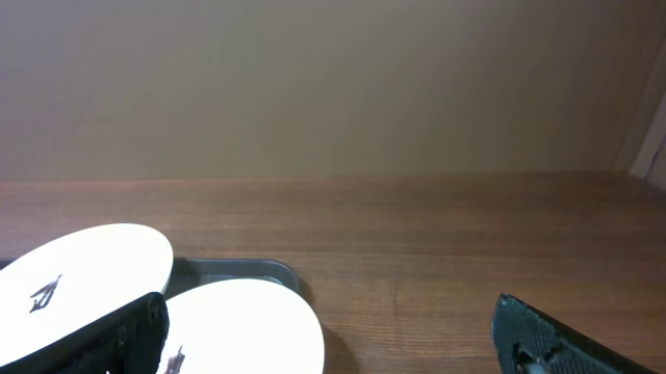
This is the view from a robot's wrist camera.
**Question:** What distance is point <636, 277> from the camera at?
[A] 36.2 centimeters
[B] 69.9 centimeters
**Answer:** A

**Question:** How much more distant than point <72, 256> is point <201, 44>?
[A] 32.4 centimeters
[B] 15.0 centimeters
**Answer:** B

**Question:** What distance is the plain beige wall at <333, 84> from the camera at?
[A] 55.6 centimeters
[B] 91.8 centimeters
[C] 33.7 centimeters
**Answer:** A

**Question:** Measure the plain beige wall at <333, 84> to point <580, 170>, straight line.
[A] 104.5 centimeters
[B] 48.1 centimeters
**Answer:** B

